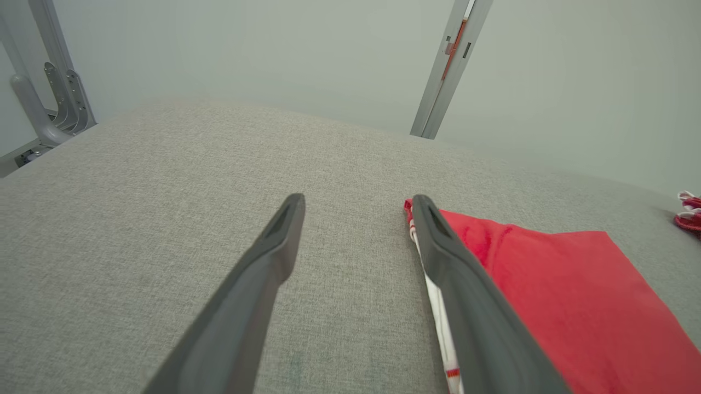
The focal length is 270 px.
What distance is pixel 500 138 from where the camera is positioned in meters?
0.757

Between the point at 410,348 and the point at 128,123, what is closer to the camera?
the point at 410,348

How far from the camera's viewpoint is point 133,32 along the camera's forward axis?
2.111 feet

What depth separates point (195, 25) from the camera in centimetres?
63.3

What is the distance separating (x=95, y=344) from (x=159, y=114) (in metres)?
0.315

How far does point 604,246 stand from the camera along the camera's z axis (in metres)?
0.241

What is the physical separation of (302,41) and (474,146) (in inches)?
21.68

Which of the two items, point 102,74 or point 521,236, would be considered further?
point 102,74

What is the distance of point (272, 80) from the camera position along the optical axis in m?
0.701

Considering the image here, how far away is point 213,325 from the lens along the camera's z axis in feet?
0.190

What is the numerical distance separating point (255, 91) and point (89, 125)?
52.1 centimetres

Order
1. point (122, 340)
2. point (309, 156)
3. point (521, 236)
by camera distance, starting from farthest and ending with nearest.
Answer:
point (309, 156) > point (521, 236) > point (122, 340)

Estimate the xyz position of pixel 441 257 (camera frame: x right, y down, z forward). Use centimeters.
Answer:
(2.6, 2.0, 7.7)

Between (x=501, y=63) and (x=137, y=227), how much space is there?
2.527 ft

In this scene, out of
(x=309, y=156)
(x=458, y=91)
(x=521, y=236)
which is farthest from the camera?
(x=458, y=91)

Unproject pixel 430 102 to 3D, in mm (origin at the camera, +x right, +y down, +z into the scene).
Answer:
(215, -231, 711)

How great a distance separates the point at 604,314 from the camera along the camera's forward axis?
0.191m

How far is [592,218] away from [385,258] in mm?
307

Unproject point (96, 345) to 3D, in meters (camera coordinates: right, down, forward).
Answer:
(-0.148, 0.092, 0.145)

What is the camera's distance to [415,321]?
189 millimetres

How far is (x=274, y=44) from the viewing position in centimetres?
65.0

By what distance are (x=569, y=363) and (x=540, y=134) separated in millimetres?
744

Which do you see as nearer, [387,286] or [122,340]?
[122,340]
